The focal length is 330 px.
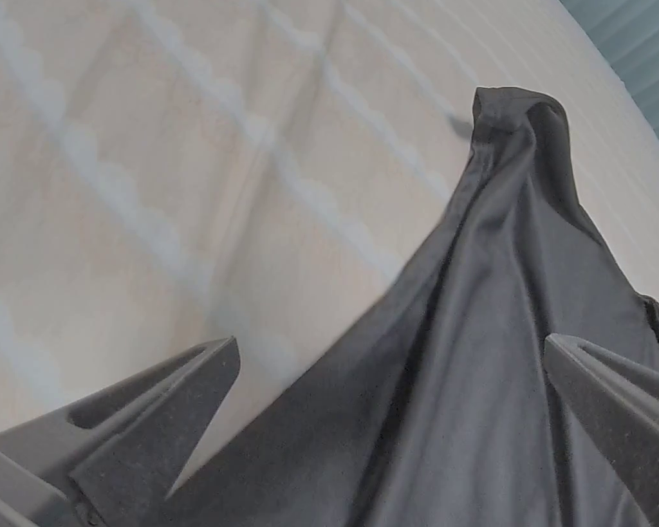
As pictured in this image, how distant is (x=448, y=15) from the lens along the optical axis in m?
0.29

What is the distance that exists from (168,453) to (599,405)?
100mm

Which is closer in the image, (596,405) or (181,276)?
(596,405)

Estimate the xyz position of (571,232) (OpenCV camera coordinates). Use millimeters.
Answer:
(236, -20, 276)

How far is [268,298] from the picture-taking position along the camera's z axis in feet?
0.51

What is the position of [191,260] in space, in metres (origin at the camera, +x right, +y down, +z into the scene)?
(-0.060, 0.000, 0.146)

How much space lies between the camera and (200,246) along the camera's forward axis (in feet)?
0.49

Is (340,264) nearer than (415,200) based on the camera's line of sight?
Yes

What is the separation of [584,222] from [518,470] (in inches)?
9.62

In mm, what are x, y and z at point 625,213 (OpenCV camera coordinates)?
(440, -52, 378)

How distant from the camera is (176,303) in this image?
5.52 inches

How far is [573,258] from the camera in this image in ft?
0.88

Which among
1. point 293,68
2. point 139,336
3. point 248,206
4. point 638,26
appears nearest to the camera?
point 139,336

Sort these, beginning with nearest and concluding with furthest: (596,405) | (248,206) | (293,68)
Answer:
(596,405) < (248,206) < (293,68)

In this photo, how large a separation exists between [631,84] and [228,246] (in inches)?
66.56

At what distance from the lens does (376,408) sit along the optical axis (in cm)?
15.7

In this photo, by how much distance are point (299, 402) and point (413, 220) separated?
121 millimetres

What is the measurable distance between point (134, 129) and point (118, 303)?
0.08 meters

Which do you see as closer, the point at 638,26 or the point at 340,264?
the point at 340,264

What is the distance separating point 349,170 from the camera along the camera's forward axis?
0.19m

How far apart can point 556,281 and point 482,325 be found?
106mm

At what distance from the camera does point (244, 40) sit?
17.6 cm

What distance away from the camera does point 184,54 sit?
0.521ft
